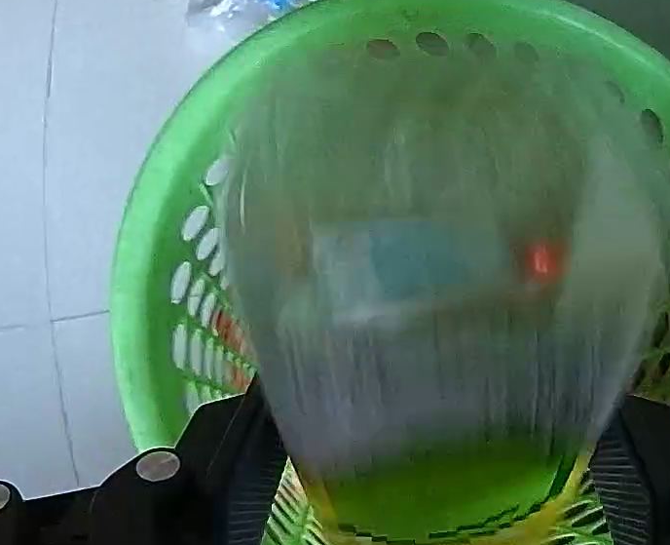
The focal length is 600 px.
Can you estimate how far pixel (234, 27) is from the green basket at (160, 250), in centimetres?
89.6 centimetres.
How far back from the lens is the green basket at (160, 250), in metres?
0.195 metres.
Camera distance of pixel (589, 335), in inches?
3.6 inches.
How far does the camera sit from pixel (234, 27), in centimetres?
98.0 centimetres.
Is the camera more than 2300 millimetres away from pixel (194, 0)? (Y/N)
N.
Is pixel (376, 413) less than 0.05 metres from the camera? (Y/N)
N.
